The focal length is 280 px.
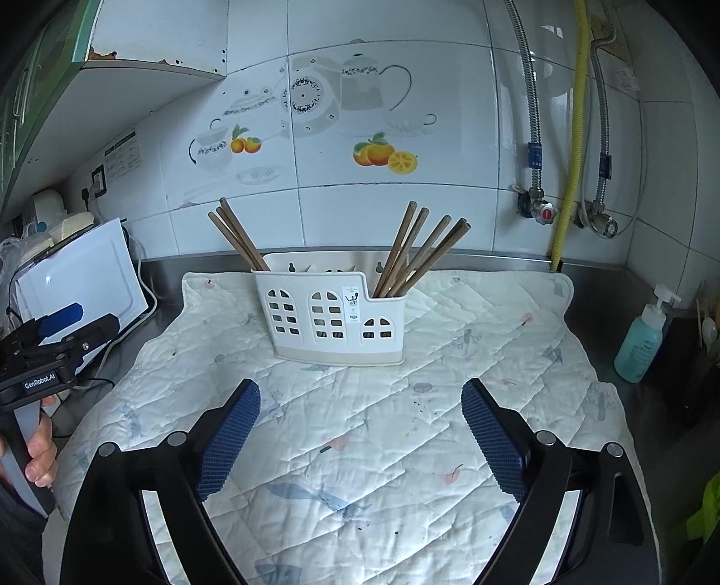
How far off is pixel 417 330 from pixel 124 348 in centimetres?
61.7

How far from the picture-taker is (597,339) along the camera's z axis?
1.237 feet

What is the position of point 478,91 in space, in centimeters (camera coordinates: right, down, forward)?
(18.3, -31.5, 32.0)

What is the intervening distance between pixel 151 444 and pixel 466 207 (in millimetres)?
578

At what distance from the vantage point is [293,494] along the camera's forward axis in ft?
0.694

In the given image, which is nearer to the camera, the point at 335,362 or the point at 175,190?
the point at 335,362

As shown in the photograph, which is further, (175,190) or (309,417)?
(175,190)

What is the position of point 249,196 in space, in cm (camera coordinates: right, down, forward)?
(-20.4, -18.0, 46.8)

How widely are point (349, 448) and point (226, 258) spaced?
42.4cm

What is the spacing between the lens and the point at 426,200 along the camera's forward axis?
42.5cm

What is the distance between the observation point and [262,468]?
23.7cm

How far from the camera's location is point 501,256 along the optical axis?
0.431 meters

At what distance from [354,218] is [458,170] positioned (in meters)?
0.189

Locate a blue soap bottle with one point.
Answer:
[643, 338]

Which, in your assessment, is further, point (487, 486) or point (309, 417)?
point (309, 417)

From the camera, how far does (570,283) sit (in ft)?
1.299

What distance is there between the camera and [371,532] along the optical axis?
176 millimetres

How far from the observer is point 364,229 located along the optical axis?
18.36 inches
